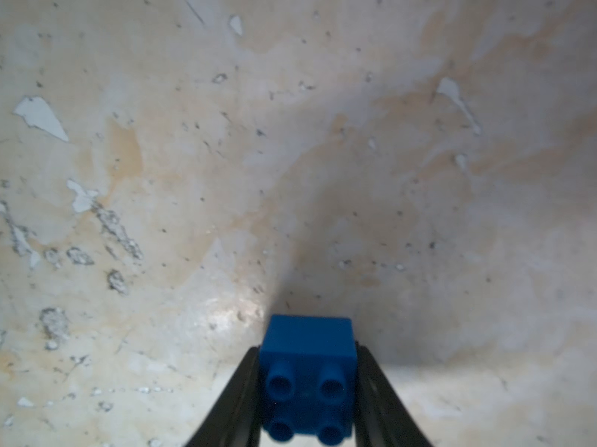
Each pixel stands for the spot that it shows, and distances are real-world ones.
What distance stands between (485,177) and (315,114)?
2.25 inches

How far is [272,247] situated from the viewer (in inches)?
3.59

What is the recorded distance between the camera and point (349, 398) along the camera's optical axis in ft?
0.268

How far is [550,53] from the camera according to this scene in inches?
2.79

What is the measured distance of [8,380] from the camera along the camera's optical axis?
0.383ft

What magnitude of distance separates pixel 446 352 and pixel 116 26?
15.4cm

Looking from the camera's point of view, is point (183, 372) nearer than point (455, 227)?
No

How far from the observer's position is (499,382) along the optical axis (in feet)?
0.317

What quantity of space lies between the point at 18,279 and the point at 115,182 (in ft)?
0.203

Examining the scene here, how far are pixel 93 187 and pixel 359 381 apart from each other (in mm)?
111

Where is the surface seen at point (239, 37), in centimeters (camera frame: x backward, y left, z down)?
(-7.6, 1.8, -5.4)

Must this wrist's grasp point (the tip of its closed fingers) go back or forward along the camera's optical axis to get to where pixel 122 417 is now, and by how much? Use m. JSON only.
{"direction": "forward", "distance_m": 0.020}

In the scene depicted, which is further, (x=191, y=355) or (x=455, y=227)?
(x=191, y=355)

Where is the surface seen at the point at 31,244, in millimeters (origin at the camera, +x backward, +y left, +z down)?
(-99, 105, 8)

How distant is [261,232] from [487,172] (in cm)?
7.6

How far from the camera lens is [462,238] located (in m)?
0.085

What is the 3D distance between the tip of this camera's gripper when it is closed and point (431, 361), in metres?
0.050

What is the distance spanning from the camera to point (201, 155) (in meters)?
0.086

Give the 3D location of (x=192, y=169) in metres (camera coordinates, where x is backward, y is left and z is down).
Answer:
(-0.087, 0.037, -0.018)

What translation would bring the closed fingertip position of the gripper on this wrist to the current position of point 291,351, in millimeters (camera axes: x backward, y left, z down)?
(15, 3, -11)

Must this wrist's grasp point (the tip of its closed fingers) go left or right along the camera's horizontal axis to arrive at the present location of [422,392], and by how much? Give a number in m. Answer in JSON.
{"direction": "right", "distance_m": 0.048}

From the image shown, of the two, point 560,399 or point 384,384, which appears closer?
point 384,384

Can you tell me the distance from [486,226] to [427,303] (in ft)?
0.102

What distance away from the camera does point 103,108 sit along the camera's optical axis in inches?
3.33

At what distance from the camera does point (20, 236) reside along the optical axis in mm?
99
